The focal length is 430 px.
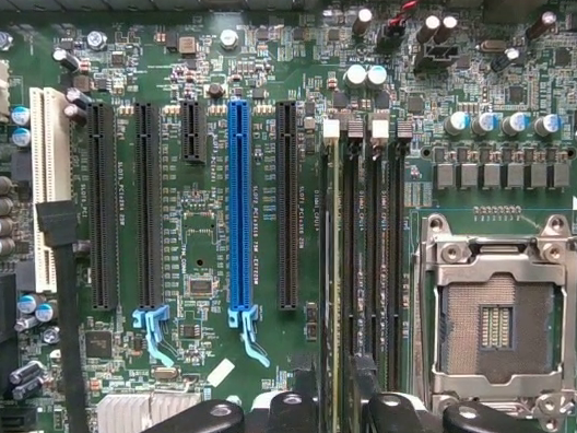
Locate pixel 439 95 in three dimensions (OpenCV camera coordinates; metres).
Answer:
(0.068, -0.054, 0.194)

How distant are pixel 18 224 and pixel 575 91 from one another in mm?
260

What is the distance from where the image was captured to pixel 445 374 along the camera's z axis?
0.623 feet

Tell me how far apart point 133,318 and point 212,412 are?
0.374 feet

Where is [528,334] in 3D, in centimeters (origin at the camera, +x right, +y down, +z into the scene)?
(11.0, 5.4, 19.1)

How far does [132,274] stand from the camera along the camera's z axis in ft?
0.645

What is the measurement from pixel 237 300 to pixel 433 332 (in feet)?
0.295

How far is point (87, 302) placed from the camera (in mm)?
197

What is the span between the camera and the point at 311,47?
0.195 meters

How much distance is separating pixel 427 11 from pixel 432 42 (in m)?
0.014

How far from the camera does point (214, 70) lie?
0.196 metres

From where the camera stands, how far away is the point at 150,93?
19.6 centimetres

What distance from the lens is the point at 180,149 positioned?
7.69 inches

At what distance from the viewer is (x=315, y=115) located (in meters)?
0.195

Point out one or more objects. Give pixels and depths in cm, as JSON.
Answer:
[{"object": "ram", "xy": [334, 297], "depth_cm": 19.1}, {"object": "empty CPU socket", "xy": [495, 323], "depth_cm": 19.2}]
